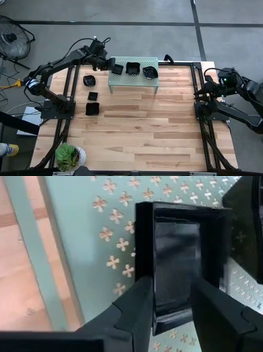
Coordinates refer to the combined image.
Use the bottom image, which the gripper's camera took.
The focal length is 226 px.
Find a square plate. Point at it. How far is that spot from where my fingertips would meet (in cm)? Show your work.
Where the fingertips would meet: at (176, 288), depth ≈ 11.0 cm
Square plate: at (179, 240), depth ≈ 13.5 cm
Ahead = object depth − fingertip depth = 13.5 − 11.0 = 2.5 cm
Right of the fingertips ≈ 0.4 cm
Down from the fingertips ≈ -2.4 cm
Straight-line distance = √(ahead² + right² + down²) = √(2.5² + 0.4² + (-2.4)²) = 3.5 cm
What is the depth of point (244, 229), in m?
0.167
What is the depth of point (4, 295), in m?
0.209
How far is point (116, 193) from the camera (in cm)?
12.4
